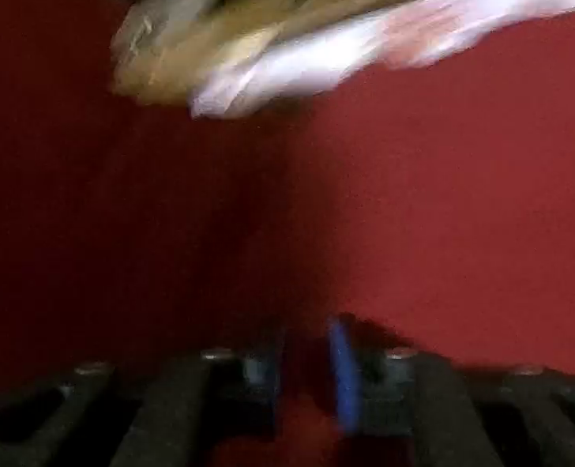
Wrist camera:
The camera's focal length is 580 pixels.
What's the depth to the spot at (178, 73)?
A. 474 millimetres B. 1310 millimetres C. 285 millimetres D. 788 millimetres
D.
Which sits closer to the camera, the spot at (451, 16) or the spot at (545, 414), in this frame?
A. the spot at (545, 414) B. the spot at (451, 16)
A.
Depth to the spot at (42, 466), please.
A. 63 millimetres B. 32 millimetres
A.
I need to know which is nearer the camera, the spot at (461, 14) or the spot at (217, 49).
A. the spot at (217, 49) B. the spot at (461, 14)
B.
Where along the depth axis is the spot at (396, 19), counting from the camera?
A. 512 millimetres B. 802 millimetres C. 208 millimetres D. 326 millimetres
D.
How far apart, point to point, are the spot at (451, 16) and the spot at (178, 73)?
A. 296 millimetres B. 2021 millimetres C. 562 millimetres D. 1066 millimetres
C.
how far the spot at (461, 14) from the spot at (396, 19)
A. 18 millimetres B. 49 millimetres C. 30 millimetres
B.
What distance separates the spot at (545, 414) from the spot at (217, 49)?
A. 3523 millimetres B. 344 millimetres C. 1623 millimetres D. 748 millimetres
D.
